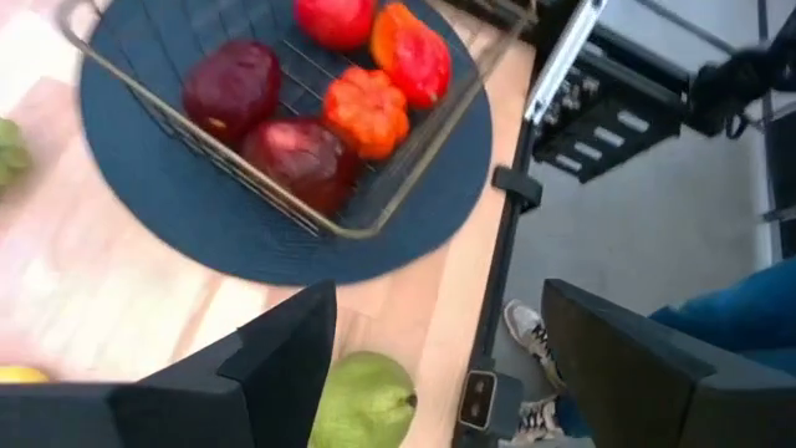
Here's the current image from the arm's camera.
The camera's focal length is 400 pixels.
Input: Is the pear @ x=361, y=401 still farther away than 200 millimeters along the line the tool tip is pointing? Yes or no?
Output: No
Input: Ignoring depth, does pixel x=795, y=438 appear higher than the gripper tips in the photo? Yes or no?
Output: No
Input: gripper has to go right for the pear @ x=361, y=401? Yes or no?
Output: No
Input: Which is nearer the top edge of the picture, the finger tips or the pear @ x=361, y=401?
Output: The finger tips
